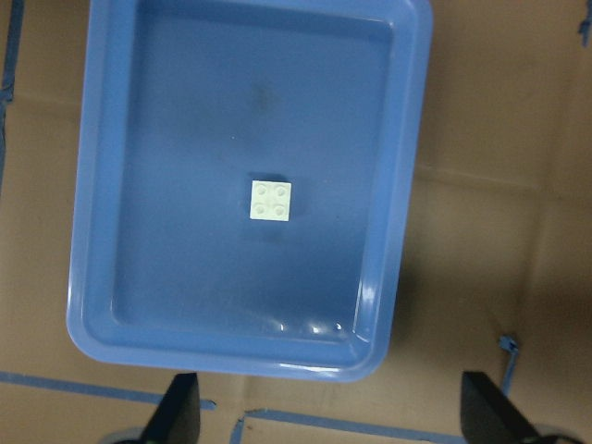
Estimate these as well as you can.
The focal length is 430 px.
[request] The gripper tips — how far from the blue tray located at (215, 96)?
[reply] 11 inches.
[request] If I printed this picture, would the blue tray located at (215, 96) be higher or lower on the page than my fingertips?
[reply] Higher.
